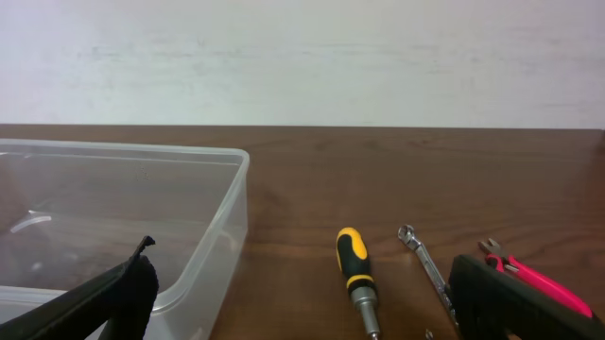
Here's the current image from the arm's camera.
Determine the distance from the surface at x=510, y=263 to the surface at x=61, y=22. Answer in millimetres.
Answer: About 767 mm apart.
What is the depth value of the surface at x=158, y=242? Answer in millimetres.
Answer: Estimated at 339 mm.
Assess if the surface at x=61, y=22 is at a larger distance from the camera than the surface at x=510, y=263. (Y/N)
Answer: Y
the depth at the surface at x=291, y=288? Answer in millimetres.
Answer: It's roughly 289 mm from the lens.
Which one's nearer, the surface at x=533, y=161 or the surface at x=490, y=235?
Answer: The surface at x=490, y=235.
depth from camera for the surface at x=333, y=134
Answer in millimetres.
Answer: It's 580 mm away.
